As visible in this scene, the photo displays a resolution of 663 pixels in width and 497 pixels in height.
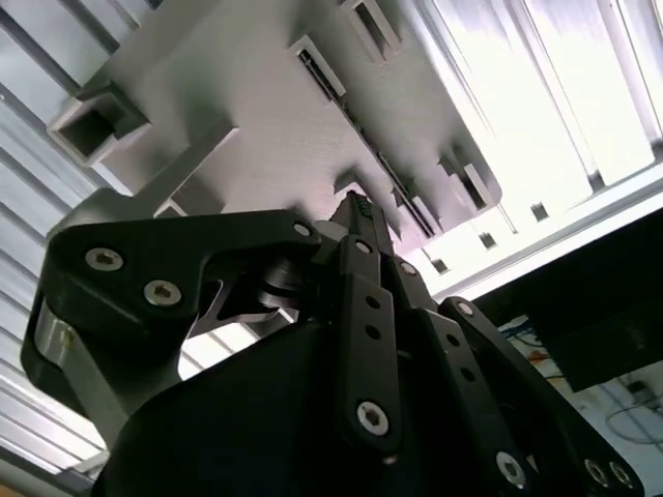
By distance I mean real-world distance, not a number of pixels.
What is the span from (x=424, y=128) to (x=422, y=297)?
164mm

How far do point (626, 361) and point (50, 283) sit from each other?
124.6 cm

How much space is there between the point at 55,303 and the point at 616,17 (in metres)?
0.287

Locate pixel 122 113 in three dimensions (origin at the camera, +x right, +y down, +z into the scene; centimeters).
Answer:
(-12.6, -8.0, 24.6)

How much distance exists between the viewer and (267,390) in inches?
2.78

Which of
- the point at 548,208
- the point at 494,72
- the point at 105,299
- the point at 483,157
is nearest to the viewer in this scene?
the point at 105,299

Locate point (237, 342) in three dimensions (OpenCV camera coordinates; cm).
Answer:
(-8.3, 8.7, 36.7)

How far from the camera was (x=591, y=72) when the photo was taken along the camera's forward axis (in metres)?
0.236

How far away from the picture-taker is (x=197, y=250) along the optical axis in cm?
9.1

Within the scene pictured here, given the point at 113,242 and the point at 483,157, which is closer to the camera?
the point at 113,242

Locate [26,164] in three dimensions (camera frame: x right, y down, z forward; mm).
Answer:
(-213, -57, 284)

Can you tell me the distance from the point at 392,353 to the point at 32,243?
1.125 ft

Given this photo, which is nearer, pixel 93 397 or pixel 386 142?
pixel 93 397

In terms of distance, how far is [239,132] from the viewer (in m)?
0.258

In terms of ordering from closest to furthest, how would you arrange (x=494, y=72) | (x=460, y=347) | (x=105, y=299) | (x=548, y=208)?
(x=105, y=299) → (x=460, y=347) → (x=494, y=72) → (x=548, y=208)

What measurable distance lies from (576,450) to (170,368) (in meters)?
0.083

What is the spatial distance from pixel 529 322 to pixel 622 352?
0.698 feet

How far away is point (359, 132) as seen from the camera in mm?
245

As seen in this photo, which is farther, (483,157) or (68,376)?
(483,157)

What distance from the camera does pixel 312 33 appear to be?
228 millimetres

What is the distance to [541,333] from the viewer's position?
1.045 metres

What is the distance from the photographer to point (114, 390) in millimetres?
69

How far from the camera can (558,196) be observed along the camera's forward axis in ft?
0.914
